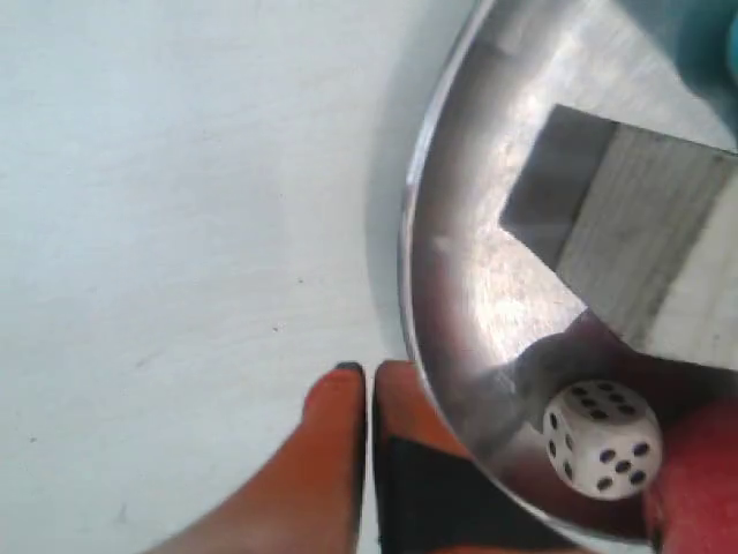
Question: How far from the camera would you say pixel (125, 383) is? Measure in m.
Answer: About 0.171 m.

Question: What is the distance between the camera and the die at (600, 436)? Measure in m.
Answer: About 0.174 m.

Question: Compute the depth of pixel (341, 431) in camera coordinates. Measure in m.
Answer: About 0.087 m.

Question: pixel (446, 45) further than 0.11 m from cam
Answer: Yes.

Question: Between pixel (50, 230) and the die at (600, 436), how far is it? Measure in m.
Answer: About 0.167 m.

